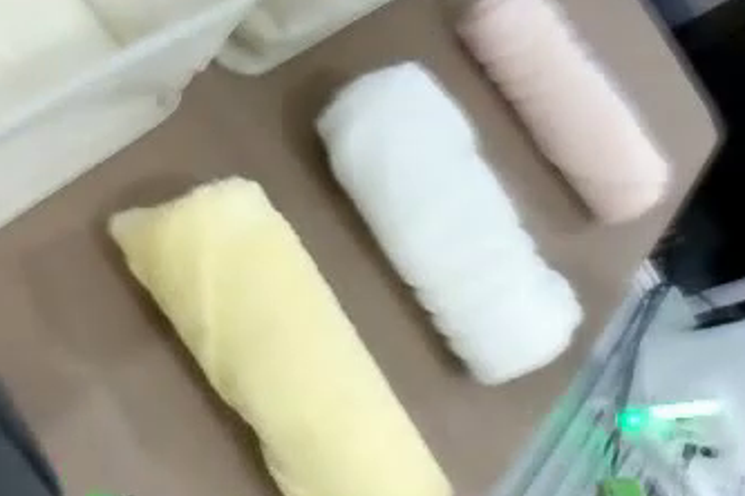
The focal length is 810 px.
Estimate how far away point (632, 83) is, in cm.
79.2
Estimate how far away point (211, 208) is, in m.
0.380
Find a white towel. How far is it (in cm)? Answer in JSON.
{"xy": [406, 159], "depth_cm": 47.2}
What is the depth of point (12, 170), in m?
0.327
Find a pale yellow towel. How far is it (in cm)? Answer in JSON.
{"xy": [247, 298], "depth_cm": 38.2}
